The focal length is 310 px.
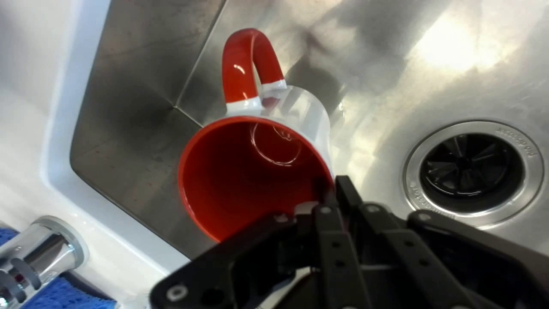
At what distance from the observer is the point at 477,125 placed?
0.28 metres

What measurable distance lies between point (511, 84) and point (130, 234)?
1.047 ft

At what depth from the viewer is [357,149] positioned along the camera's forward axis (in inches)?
12.89

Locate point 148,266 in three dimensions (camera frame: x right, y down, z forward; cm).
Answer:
(-8.8, 7.6, 21.7)

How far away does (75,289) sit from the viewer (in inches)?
9.21

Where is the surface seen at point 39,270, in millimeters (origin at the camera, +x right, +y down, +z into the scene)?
(-152, 73, 203)

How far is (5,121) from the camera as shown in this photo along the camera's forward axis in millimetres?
194

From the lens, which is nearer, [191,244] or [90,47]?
[90,47]

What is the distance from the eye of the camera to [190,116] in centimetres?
35.6

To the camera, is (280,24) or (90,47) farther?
(280,24)

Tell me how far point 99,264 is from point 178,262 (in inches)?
2.39

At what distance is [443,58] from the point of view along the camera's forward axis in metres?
0.27

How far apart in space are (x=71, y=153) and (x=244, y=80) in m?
0.14

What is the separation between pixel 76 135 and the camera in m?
0.21

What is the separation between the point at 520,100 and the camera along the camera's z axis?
0.26 m

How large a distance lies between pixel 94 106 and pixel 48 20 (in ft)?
0.25

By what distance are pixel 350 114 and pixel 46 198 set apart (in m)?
0.26

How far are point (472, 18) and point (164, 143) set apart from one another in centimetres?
28.5

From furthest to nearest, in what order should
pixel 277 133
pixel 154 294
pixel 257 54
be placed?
pixel 277 133 > pixel 257 54 > pixel 154 294

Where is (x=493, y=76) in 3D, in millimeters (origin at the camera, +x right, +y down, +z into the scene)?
(180, -66, 260)

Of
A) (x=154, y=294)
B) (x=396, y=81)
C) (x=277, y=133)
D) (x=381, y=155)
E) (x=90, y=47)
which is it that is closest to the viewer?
(x=154, y=294)

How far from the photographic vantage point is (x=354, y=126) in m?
0.32

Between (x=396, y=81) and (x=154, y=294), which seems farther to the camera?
(x=396, y=81)
